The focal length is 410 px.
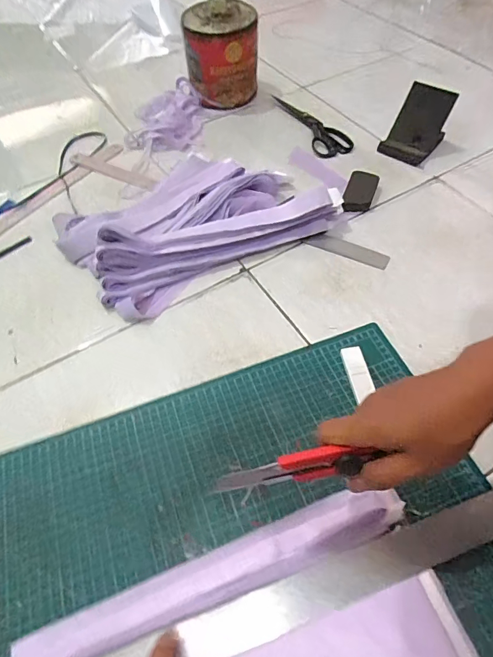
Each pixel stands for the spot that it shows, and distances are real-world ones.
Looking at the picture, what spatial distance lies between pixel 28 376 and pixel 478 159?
0.83m

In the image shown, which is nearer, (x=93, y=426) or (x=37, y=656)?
(x=37, y=656)

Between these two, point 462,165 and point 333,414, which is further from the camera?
point 462,165

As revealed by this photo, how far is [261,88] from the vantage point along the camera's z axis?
3.007ft

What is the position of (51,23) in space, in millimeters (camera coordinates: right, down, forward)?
(-539, -844, 1128)

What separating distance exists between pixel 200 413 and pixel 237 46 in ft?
2.24

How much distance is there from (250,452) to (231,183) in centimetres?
44.1

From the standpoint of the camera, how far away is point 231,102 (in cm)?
85.4

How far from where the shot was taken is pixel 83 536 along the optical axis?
420 mm

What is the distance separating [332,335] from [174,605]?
1.155 feet

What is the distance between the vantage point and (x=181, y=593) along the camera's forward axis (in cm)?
37.3

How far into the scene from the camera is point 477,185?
2.309 feet

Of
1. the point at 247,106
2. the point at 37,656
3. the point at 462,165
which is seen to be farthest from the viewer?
the point at 247,106

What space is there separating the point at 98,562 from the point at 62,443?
0.14 metres

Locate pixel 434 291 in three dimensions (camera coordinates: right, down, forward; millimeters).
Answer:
(267, -52, 582)

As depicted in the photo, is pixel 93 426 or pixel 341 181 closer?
pixel 93 426

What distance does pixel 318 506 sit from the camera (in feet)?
1.36

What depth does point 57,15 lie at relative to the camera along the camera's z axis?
110.4cm

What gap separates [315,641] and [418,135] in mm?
825

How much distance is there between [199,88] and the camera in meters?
0.82

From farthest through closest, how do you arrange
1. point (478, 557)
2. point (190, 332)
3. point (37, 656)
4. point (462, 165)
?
point (462, 165)
point (190, 332)
point (478, 557)
point (37, 656)

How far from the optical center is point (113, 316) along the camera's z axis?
57.1 cm

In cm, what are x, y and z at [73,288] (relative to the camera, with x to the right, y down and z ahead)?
(-25.6, -5.9, 60.2)
